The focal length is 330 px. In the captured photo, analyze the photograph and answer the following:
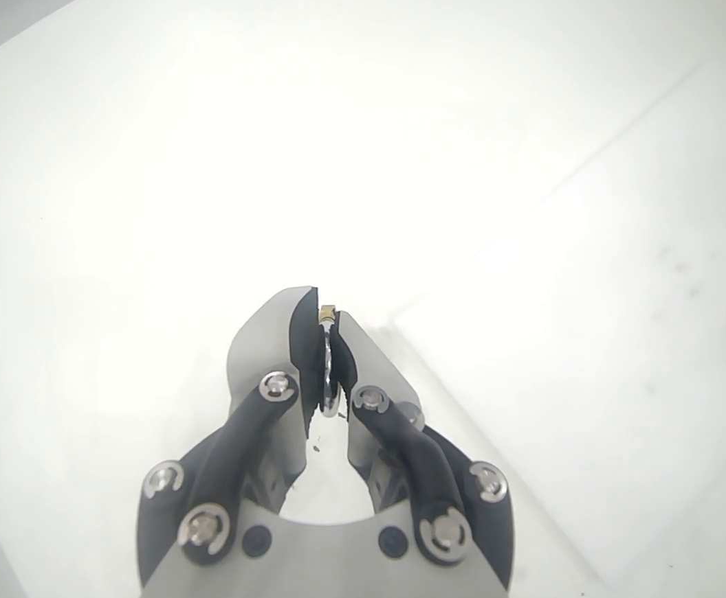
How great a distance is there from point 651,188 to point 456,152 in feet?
0.410

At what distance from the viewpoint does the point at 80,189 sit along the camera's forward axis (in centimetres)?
18.8

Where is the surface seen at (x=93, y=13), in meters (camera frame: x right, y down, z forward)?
(-0.192, -0.207, 0.208)

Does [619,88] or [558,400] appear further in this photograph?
[619,88]

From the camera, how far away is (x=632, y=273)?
20.5cm

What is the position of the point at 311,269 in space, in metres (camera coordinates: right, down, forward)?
(-0.030, -0.017, 0.191)

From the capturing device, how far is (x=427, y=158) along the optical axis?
0.205 m

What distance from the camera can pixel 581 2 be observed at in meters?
0.230

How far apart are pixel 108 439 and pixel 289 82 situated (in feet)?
0.799

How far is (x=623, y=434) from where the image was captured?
0.192 m

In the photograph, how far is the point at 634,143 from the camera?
0.217 meters

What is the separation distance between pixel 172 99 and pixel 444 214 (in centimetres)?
18.7

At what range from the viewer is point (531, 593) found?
0.176 m

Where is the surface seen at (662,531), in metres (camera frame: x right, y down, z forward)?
(0.179, 0.137, 0.187)

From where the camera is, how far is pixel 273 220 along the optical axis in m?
0.193

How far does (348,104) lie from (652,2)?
0.800 feet

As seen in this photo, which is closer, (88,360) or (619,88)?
(88,360)

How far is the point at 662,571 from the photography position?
184 mm

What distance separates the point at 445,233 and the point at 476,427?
11.2 centimetres

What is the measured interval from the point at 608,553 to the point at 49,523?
1.075 ft

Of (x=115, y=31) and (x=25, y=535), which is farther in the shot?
(x=115, y=31)
